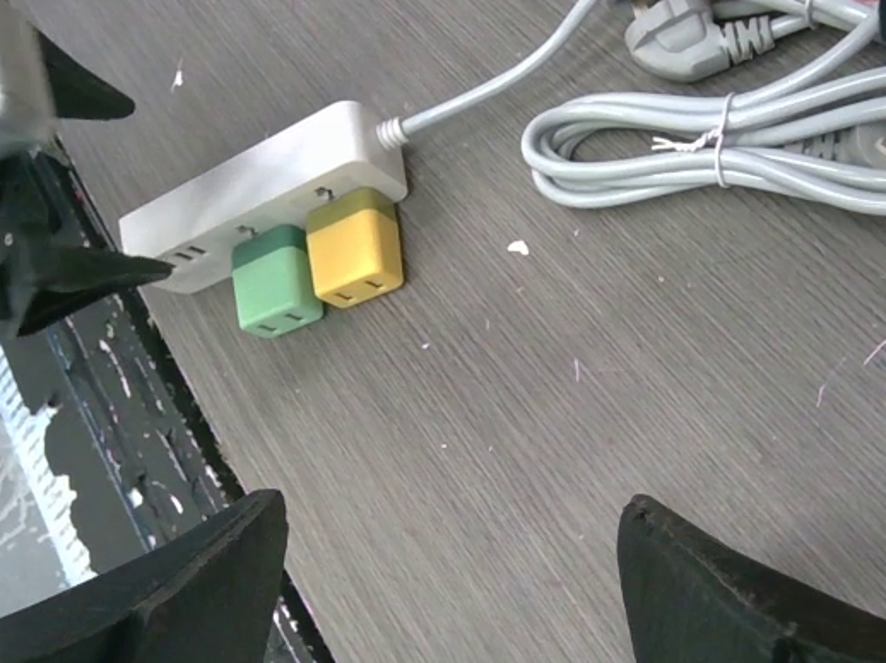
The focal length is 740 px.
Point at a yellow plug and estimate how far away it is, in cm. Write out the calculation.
Location: (356, 269)
Opposite edges: (346, 196), (363, 299)
Apparent size = sqrt((363 - 346)^2 + (299 - 196)^2) = 104 px
Actual size: about 4.9 cm
Depth = focal length * actual size / apparent size = 740 * 4.9 / 104 = 34.9 cm
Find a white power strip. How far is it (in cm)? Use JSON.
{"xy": [327, 158], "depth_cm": 33.3}
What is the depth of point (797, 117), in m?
0.26
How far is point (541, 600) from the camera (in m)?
0.31
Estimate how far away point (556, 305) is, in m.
0.32
